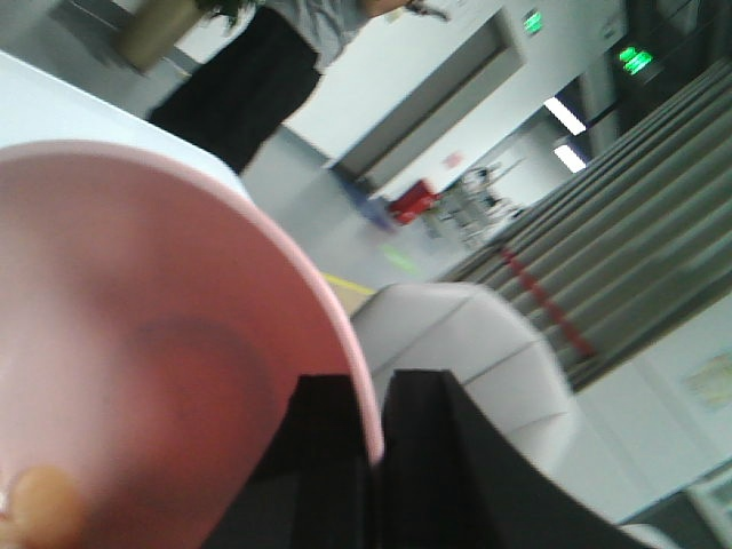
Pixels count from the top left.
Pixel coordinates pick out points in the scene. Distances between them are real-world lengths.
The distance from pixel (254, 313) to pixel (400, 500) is 7.1 centimetres.
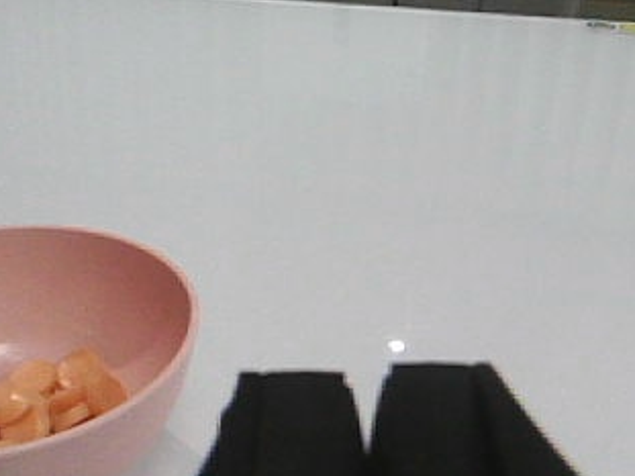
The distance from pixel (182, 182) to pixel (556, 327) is 22.7 centimetres.
